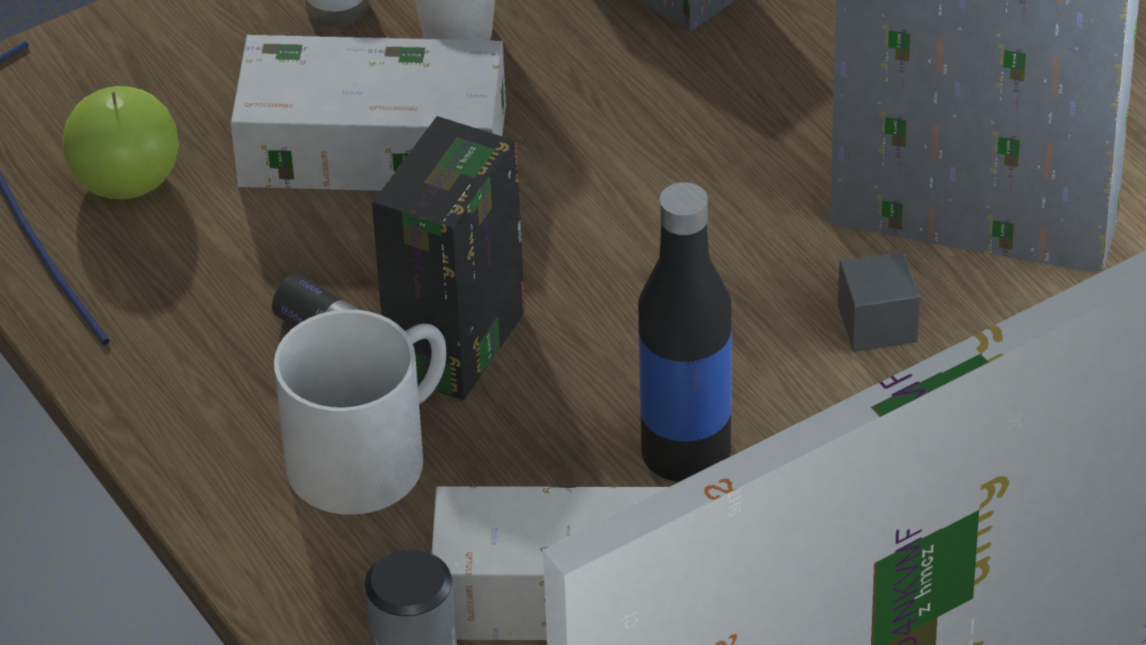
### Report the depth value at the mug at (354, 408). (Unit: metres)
approximately 2.61 m

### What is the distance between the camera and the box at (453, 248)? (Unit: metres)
approximately 2.65 m

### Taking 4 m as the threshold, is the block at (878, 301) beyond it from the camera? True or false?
false

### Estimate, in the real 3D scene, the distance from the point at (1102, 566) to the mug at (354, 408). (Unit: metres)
approximately 0.55 m

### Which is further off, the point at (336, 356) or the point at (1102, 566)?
the point at (336, 356)

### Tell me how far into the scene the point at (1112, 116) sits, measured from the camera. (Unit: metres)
approximately 2.72 m

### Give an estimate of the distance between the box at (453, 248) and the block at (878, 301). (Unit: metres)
approximately 0.30 m

